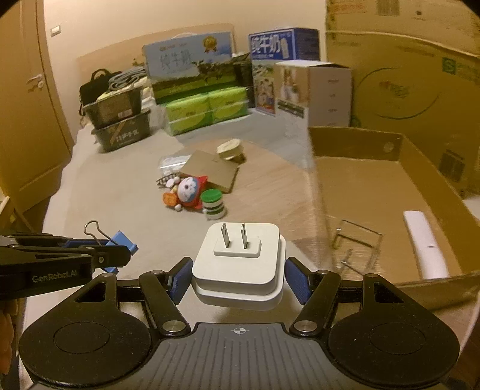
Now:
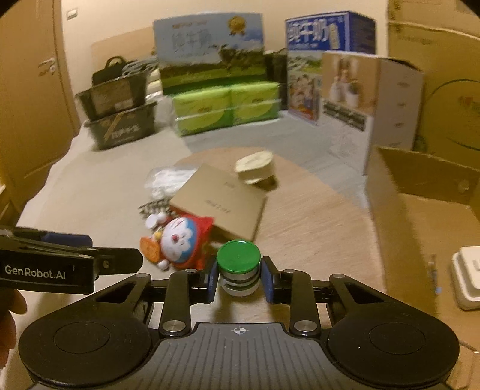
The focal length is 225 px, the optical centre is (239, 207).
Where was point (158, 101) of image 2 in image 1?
[152, 109]
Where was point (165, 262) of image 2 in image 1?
[179, 205]
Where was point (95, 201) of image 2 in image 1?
[118, 184]
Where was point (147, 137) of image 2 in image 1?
[145, 138]
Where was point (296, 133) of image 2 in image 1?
[261, 125]
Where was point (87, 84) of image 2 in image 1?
[75, 96]
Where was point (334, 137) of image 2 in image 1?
[286, 125]
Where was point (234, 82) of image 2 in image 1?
[211, 89]
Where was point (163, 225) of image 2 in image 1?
[177, 183]
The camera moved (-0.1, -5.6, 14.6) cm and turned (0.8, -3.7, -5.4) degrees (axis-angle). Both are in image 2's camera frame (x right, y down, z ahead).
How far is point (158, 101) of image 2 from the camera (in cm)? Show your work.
In image 1: (152, 109)
Lens distortion: too large to triangulate
Depth ≈ 51.2 cm
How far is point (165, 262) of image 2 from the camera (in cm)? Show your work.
In image 1: (179, 205)
Lens distortion: small
With the camera's turn undone = (179, 205) rotated by (-0.8, 3.7, 5.4) degrees = (195, 203)
Shift in y = 203 − 262 = -59 px
Pixels from centre = 203 − 207 = -4 px
Depth = (focal length × move down − pixels from centre × move ahead) / shift = (225 × (-5.6) − (-4) × 14.6) / (-59) = (-1260 − (-58.4)) / (-59) = -1201.6 / (-59) = 20.4 cm
